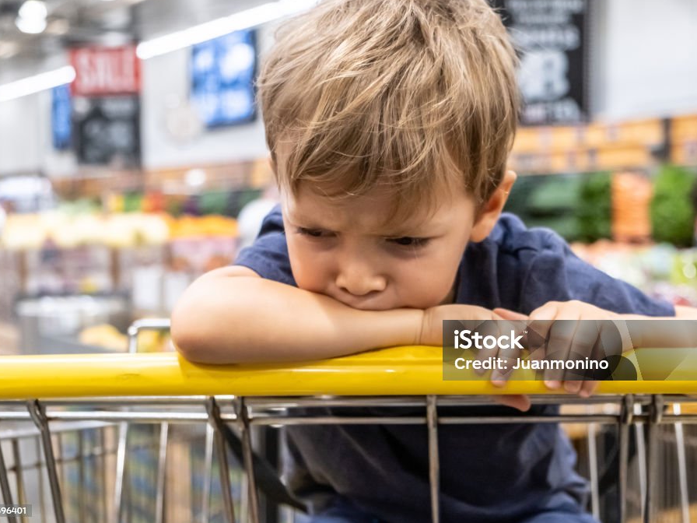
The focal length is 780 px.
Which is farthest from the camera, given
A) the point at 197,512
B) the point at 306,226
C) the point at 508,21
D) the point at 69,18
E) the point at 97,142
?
the point at 69,18

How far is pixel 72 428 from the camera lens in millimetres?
1219

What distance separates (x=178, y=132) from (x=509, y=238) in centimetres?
624

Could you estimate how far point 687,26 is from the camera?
19.6 feet

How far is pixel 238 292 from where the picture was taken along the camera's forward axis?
853mm

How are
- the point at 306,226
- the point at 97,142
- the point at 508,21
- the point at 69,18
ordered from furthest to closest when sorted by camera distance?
1. the point at 69,18
2. the point at 97,142
3. the point at 508,21
4. the point at 306,226

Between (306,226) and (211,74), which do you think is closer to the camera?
(306,226)

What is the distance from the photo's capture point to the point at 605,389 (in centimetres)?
73

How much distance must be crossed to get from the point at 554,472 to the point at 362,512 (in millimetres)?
310

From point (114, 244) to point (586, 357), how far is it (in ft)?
12.4

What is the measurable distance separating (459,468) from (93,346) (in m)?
2.27

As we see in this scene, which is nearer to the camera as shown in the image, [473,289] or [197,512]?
[473,289]

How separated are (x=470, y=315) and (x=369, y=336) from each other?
0.13 meters

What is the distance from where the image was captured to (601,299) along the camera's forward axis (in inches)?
44.2

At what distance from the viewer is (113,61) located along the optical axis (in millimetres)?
6197

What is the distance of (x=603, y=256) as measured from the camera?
3830mm

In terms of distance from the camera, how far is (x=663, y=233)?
178 inches

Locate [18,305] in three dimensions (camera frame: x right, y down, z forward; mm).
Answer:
(-1737, 231, 4135)

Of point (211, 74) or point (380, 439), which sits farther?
point (211, 74)

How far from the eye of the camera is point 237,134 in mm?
8966

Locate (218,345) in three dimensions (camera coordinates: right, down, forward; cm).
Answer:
(-13, 8, 77)

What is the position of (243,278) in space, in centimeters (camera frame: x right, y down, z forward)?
(-12, 2, 92)

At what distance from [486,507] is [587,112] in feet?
9.46
